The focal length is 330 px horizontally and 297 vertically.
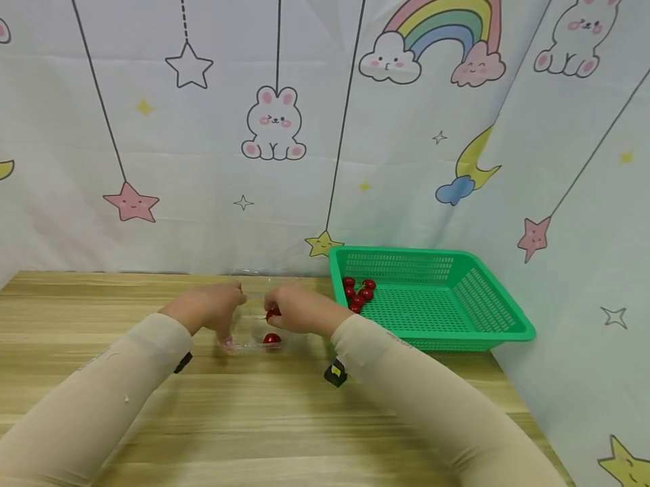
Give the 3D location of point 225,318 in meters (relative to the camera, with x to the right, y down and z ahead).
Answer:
(-0.158, 0.133, 0.513)

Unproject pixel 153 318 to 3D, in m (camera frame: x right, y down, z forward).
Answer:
(-0.223, 0.108, 0.411)

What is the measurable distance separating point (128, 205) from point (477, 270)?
0.748 metres

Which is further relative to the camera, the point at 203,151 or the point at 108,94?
the point at 203,151

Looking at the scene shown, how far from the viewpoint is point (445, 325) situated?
0.734 m

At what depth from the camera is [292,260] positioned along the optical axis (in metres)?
0.780

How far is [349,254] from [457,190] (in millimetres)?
266

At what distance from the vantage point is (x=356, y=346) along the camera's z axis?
17.49 inches

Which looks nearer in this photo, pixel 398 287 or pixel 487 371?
pixel 487 371

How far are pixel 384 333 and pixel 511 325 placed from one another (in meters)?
0.324

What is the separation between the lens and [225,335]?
1.760 feet

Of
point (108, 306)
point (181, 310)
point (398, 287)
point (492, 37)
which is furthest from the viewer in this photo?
point (398, 287)

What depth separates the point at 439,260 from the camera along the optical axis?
801mm

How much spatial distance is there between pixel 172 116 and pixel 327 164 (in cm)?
28.5

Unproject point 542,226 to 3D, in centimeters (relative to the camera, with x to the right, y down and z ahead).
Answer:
(40.2, -3.5, 66.2)

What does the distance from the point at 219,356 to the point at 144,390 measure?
8.72 inches

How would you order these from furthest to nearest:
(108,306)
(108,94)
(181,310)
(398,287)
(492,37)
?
(398,287)
(108,306)
(492,37)
(108,94)
(181,310)

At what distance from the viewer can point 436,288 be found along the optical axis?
32.36 inches

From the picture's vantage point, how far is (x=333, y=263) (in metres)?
0.706

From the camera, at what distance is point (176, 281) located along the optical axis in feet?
2.394

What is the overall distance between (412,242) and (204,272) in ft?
1.615

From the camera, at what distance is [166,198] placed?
0.624m
